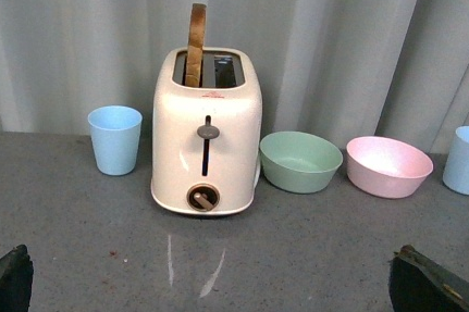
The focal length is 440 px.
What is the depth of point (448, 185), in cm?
64.7
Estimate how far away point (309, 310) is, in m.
0.44
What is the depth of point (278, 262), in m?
0.50
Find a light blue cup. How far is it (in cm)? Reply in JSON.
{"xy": [116, 147], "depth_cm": 61.4}
